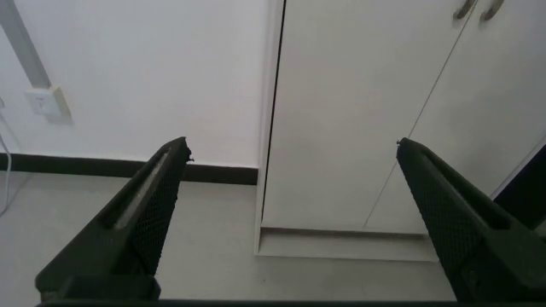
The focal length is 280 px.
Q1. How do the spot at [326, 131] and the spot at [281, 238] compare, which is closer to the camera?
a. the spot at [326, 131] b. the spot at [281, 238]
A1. a

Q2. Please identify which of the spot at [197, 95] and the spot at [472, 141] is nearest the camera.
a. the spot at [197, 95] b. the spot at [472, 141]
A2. b

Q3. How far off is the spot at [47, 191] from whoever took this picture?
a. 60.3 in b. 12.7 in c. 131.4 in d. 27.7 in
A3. d

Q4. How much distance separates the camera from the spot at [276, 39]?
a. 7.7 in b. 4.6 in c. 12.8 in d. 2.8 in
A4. c

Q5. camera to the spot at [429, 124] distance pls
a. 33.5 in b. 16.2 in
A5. b

